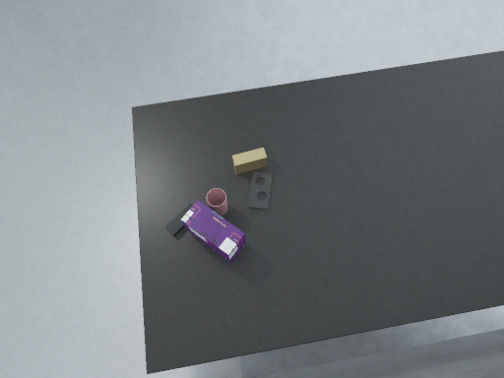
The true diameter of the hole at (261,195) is 1.1 in.
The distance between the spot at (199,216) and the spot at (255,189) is 7.5 in.
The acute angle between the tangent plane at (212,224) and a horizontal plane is 0 degrees.
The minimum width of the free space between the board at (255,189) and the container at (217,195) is 2.1 in.
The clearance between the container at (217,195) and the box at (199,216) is 0.4 in.
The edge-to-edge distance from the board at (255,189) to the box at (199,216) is 3.2 in.
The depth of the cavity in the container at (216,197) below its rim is 3.1 in.
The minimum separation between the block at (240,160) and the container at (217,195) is 3.3 in.
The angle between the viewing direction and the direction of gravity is 22 degrees.
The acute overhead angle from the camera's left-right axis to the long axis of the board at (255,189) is 82 degrees.
